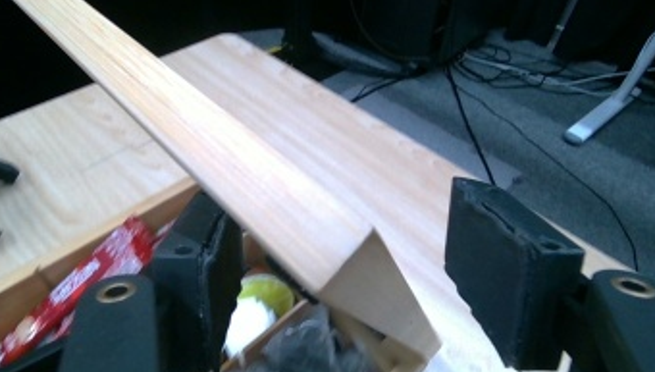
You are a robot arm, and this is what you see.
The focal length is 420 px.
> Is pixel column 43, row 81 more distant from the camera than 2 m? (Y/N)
N
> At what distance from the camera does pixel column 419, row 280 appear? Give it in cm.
Around 37.4 cm
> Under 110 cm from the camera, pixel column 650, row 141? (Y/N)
N
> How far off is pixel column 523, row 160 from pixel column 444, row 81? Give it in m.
Around 0.500 m
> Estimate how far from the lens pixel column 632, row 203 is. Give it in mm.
Around 1342 mm
